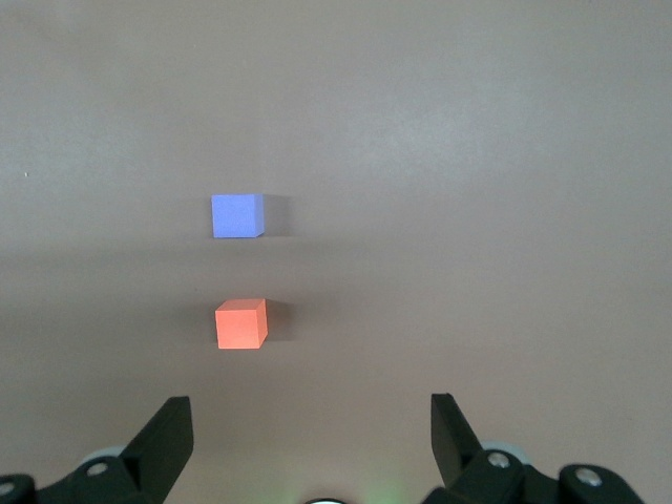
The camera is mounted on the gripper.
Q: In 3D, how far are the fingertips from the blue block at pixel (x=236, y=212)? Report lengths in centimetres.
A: Close to 44.3 cm.
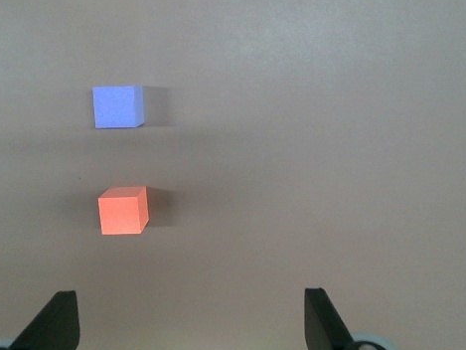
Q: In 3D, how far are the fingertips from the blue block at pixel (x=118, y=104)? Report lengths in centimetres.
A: Close to 43.8 cm.
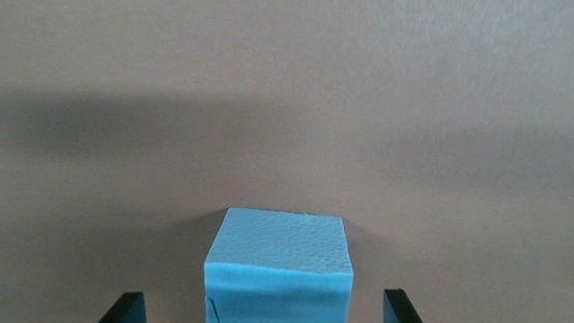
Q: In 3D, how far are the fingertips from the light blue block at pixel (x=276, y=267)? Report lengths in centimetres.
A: Close to 2.5 cm.
